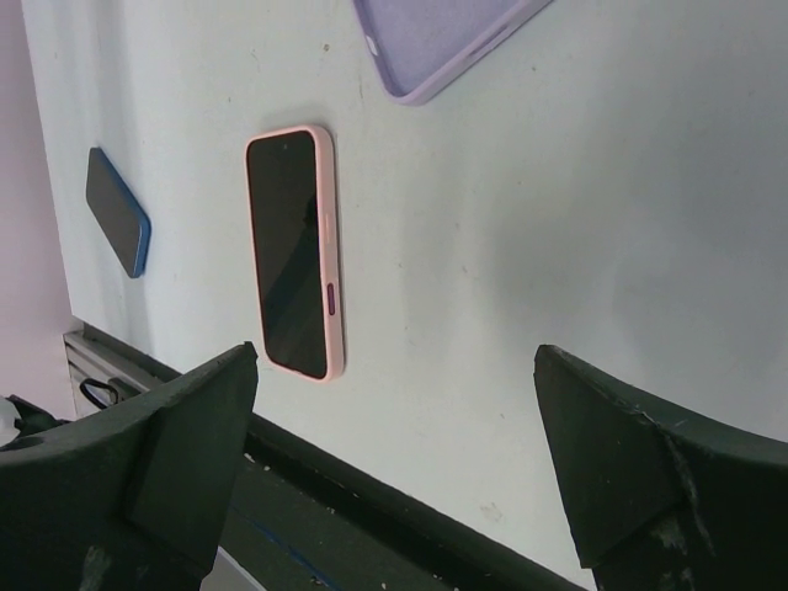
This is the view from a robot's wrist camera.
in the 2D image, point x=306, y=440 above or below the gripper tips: below
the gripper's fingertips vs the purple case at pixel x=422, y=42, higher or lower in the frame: lower
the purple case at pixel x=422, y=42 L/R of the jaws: right
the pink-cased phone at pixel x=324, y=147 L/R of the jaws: left
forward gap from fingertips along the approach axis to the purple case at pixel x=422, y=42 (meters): 0.142
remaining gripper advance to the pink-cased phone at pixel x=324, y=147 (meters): 0.148
